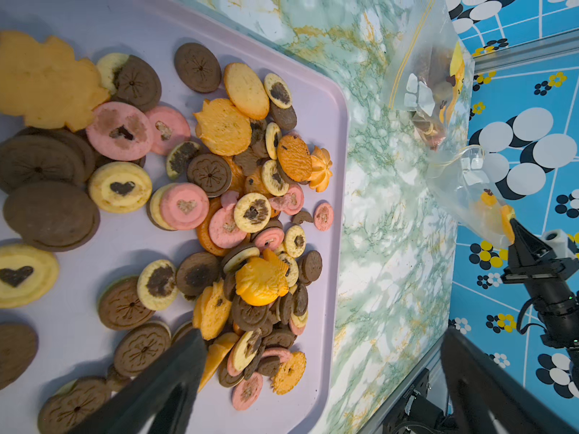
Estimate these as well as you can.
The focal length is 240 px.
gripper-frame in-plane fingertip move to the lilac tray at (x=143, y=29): 4 inches to the left, 4 inches up
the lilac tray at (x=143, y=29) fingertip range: 8 inches
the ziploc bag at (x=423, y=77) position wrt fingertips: 7 inches to the right, 3 inches up, 14 inches forward
